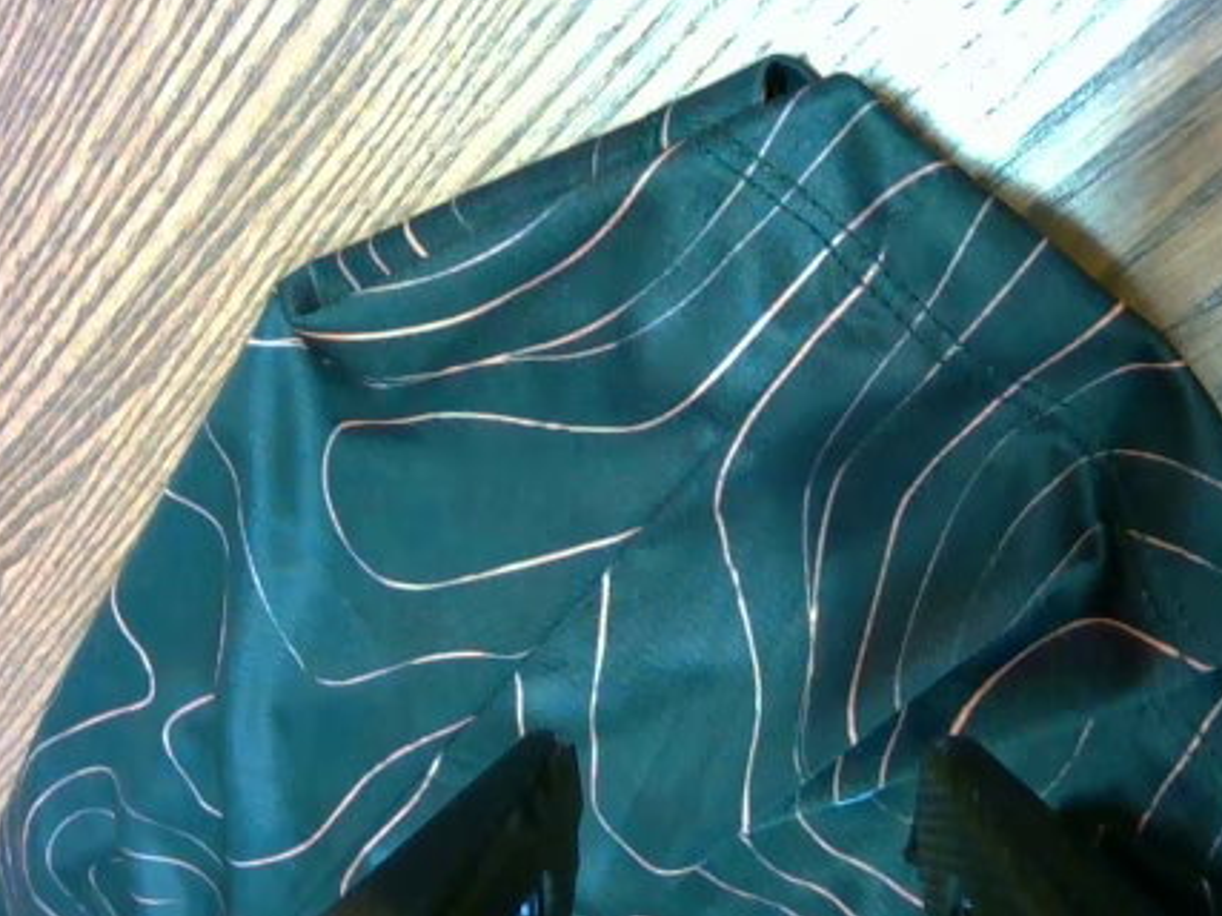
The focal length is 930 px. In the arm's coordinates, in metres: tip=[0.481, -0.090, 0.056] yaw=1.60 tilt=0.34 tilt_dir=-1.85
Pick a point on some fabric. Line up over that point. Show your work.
Fabric: pixel (705, 470)
Going straight down, the gripper lands at: (856, 562)
Error right in the picture ~ -0.026 m
Error up in the picture ~ 0.012 m
Picture right, in the arm's axes = (cos(yaw), sin(yaw)) = (cos(1.60), sin(1.60)) = (-0.029, 1.000)
Picture up, in the arm's axes = (-sin(yaw), cos(yaw)) = (-1.000, -0.029)
Move = error right * picture right + error up * picture up = -0.026 * (-0.029, 1.000) + 0.012 * (-1.000, -0.029) = (-0.011, -0.026) m
Target = tip + move = (0.481, -0.090) + (-0.011, -0.026) = (0.470, -0.116) m
Distance to move = sqrt((-0.011)**2 + (-0.026)**2) = 0.028 m
Lined up before the move (within 0.02 m)? 0.028 >= 0.02, so no
